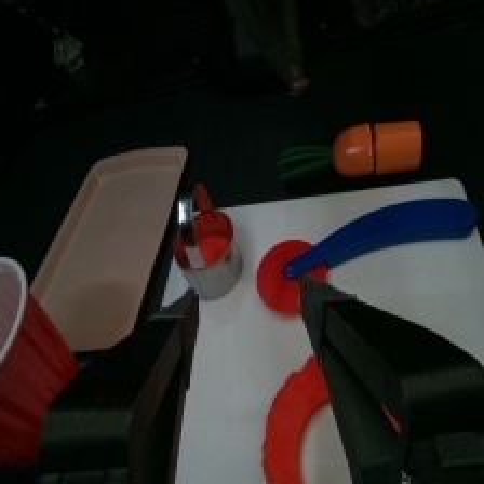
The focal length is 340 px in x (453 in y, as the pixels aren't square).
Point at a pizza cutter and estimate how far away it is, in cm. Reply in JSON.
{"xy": [279, 271], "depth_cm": 29.7}
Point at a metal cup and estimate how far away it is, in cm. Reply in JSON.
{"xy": [208, 256], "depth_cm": 28.4}
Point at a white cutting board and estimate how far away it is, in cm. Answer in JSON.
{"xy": [245, 355], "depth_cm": 27.0}
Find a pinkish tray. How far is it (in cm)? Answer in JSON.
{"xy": [93, 279], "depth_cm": 36.2}
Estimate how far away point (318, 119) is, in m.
0.39
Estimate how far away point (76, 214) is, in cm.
42.1
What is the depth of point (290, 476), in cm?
21.1
